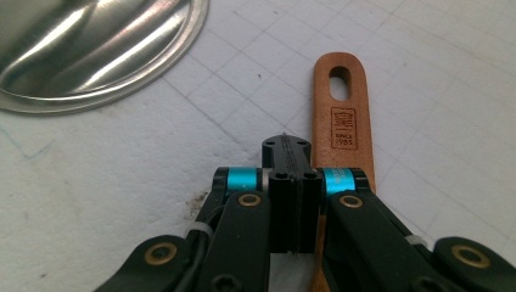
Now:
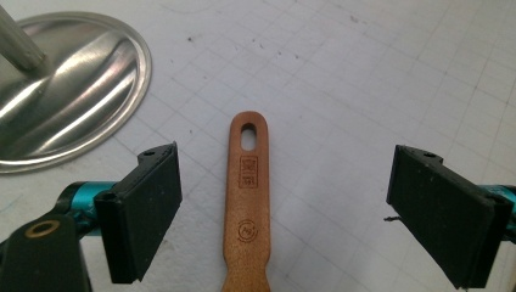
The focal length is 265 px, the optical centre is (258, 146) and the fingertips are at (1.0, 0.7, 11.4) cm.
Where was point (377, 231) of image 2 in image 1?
out of view
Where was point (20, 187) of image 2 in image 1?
[52, 132]
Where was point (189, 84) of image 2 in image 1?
[255, 19]
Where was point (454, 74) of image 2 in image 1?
out of view
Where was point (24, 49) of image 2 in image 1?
out of view
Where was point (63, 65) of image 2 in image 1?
out of view
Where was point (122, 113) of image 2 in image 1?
[173, 50]
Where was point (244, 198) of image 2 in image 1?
[339, 162]
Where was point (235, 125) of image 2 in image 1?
[322, 68]
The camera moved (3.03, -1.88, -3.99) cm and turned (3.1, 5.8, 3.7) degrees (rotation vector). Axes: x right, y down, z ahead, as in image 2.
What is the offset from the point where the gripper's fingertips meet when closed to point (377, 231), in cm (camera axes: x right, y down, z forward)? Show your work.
Match in image 1: out of view, so can't triangulate
Depth ~ 15.2 cm
Right of the camera = (x - centre x) * depth / focal length = (377 - 258) * 15.2 / 265 = 6.8 cm
Down from the camera = (y - centre y) * depth / focal length = (231 - 146) * 15.2 / 265 = 4.9 cm
Offset = (right, down, depth) - fingertips = (6.8, 4.9, 15.2) - (1.0, 0.7, 11.4) = (5.8, 4.2, 3.8) cm
Would closing now pinch that exact spot? no
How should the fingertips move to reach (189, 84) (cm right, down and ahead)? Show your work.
Match in image 1: (255, 19)
Lens distortion: small
With the camera's turn undone = (255, 19) rotated by (-3.1, -5.8, -3.7) degrees = (221, 37)
Shift in y = 37 - 84 = -47 px
Pixels from centre = 37 - 146 = -109 px
Depth = (focal length * move down - pixels from centre * move ahead) / shift = (265 * (-1.88) - (-109) * (-3.99)) / (-47) = (-498.2 - 434.91) / (-47) = -933.11 / (-47) = 19.9 cm
Right of the camera = (x - centre x) * depth / focal length = (189 - 258) * 19.9 / 265 = -5.2 cm
Down from the camera = (y - centre y) * depth / focal length = (84 - 146) * 19.9 / 265 = -4.7 cm
Offset = (right, down, depth) - fingertips = (-5.2, -4.7, 19.9) - (1.0, 0.7, 11.4) = (-6.2, -5.4, 8.5) cm
Would closing now pinch that exact spot? no
